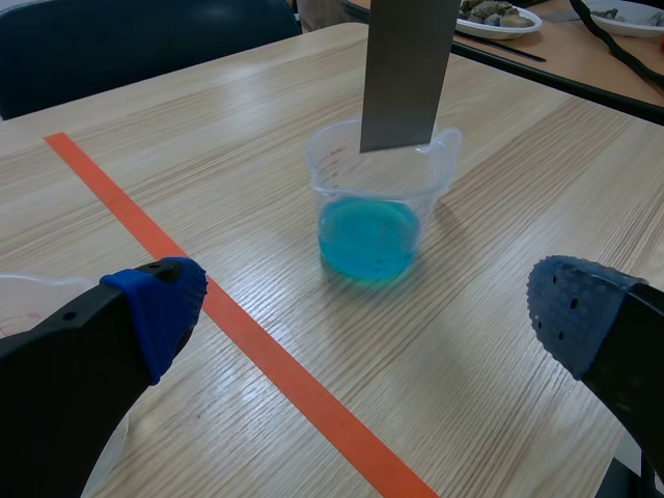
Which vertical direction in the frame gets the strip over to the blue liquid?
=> up
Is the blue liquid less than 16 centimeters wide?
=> yes
